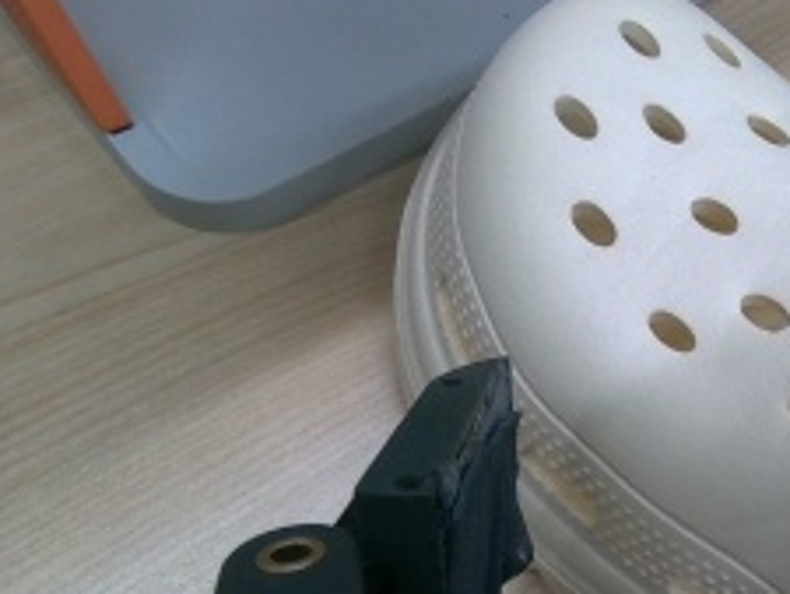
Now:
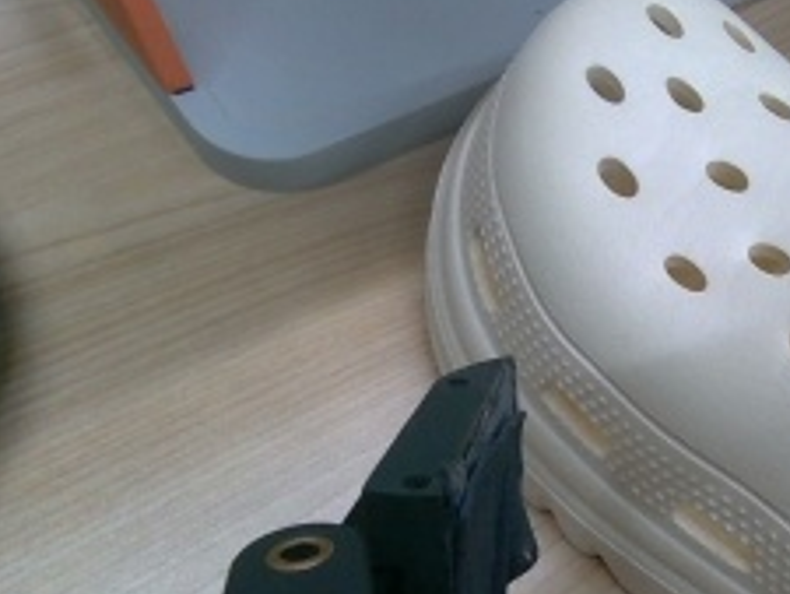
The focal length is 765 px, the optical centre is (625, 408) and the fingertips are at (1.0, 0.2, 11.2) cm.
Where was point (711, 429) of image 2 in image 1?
[706, 505]
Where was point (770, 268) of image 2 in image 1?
[765, 324]
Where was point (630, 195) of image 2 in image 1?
[607, 244]
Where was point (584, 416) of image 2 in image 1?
[568, 485]
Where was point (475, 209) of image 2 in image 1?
[441, 258]
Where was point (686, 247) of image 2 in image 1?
[671, 302]
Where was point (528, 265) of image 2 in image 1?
[499, 324]
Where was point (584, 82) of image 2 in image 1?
[553, 115]
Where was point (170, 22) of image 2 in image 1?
[104, 52]
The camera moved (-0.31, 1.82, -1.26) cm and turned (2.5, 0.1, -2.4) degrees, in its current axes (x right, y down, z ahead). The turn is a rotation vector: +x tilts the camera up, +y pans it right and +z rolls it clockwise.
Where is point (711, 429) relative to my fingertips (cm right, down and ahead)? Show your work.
In image 1: (706, 505)
Lens distortion: small
Corrected for the turn = (706, 505) rotated by (-2.5, -0.1, 2.4) degrees = (700, 542)
Shift in y = 542 - 429 = 113 px
Pixels from centre = 542 - 408 = 134 px
Depth = (focal length * move down - pixels from centre * move ahead) / shift = (765 * 1.82 - 134 * (-1.26)) / 113 = (1392.3 - (-168.84)) / 113 = 1561.14 / 113 = 13.8 cm
Right of the camera = (x - centre x) * depth / focal length = (711 - 625) * 13.8 / 765 = 1.6 cm
Down from the camera = (y - centre y) * depth / focal length = (429 - 408) * 13.8 / 765 = 0.4 cm
Offset = (right, down, depth) - fingertips = (1.6, 0.4, 13.8) - (1.0, 0.2, 11.2) = (0.6, 0.2, 2.6) cm
Between the fingers? no
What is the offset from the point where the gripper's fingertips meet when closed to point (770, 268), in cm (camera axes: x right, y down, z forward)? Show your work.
In image 1: (765, 324)
Lens distortion: small
Corrected for the turn = (765, 324) rotated by (-2.5, -0.1, 2.4) degrees = (766, 364)
Shift in y = 364 - 268 = 96 px
Pixels from centre = 364 - 408 = -44 px
Depth = (focal length * move down - pixels from centre * move ahead) / shift = (765 * 1.82 - (-44) * (-1.26)) / 96 = (1392.3 - 55.44) / 96 = 1336.86 / 96 = 13.9 cm
Right of the camera = (x - centre x) * depth / focal length = (770 - 625) * 13.9 / 765 = 2.6 cm
Down from the camera = (y - centre y) * depth / focal length = (268 - 408) * 13.9 / 765 = -2.5 cm
Offset = (right, down, depth) - fingertips = (2.6, -2.5, 13.9) - (1.0, 0.2, 11.2) = (1.6, -2.7, 2.7) cm
Between the fingers? no
